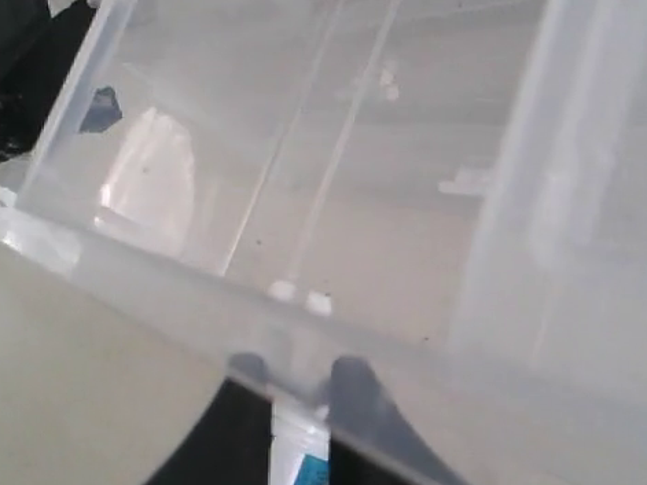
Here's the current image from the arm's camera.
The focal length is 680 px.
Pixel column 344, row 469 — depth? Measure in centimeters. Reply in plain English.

Pixel column 344, row 469 sits 9.6 cm from the camera.

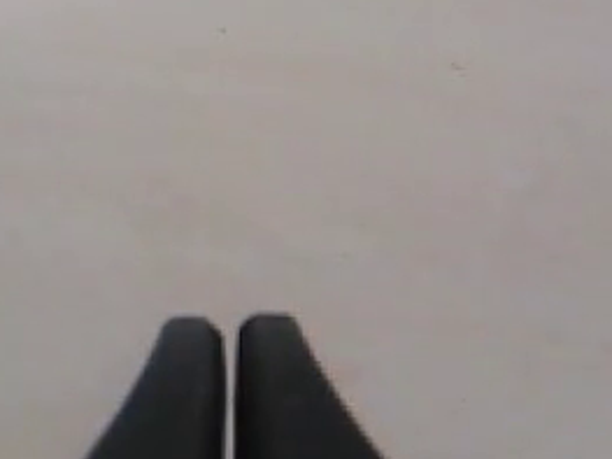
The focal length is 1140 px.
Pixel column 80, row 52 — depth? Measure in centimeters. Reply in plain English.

Pixel column 80, row 52 sits 46.5 cm from the camera.

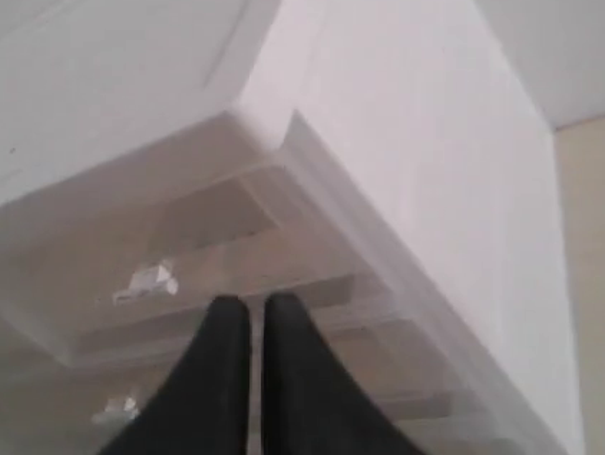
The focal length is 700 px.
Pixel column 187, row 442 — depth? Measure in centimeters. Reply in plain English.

Pixel column 187, row 442 sits 7.6 cm from the camera.

